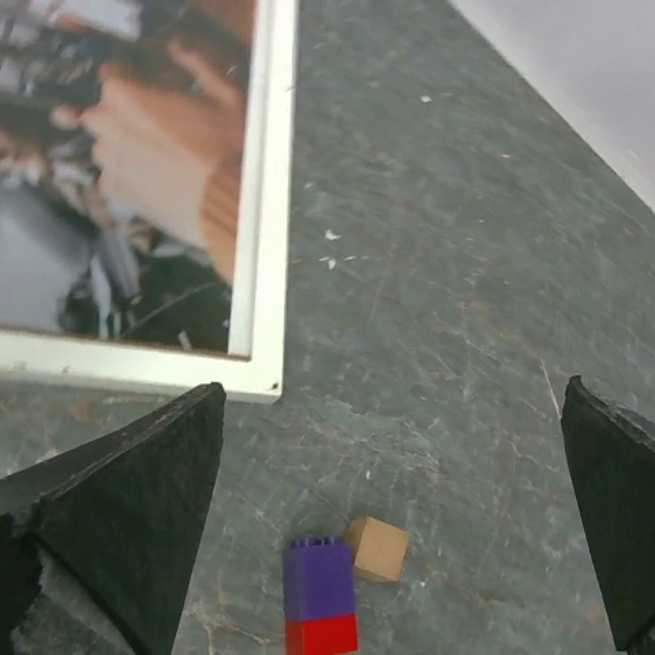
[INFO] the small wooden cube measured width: 1.4 in
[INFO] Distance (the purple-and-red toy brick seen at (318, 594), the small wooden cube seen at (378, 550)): 1.8 in
